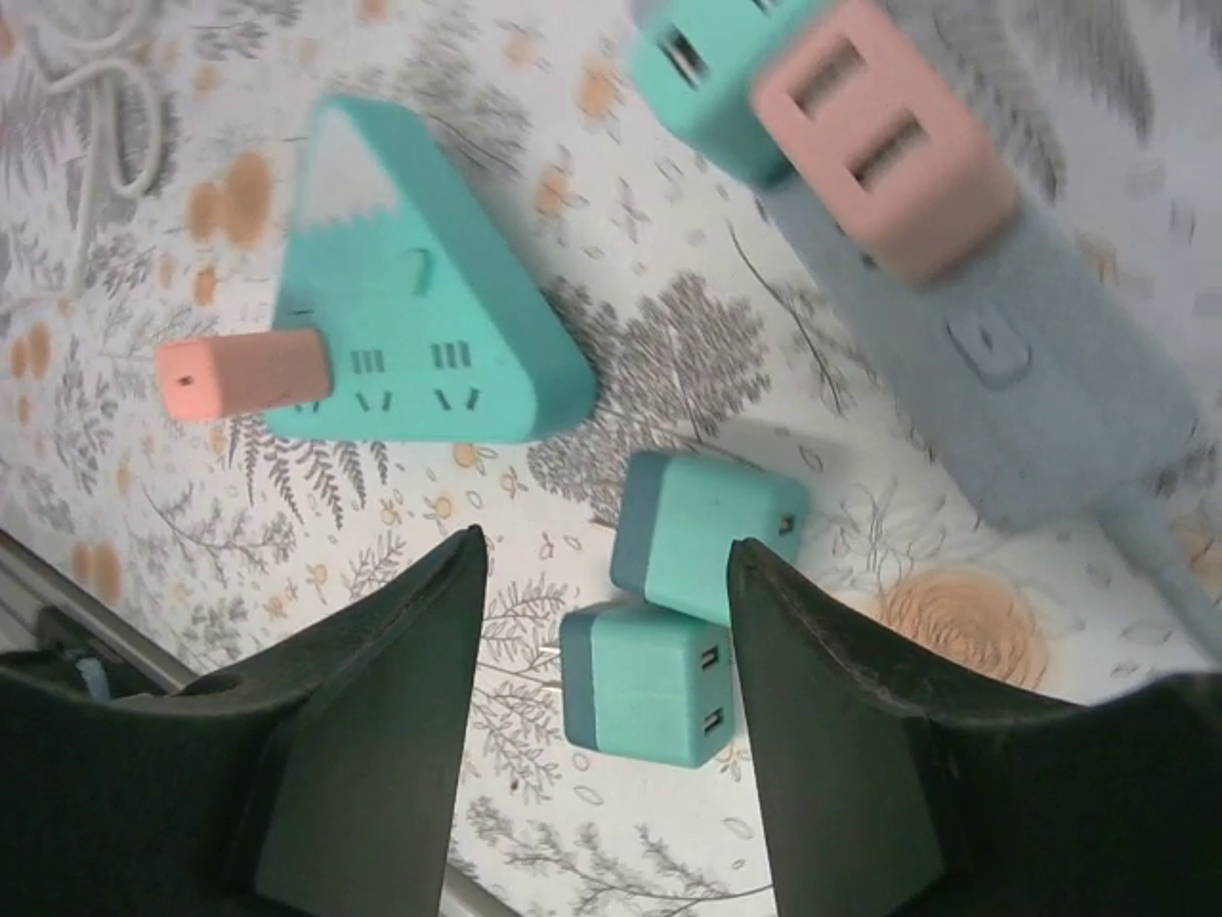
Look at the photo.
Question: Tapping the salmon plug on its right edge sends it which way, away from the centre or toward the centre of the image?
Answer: Away from the centre

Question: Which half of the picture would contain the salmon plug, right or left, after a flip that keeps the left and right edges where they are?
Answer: Left

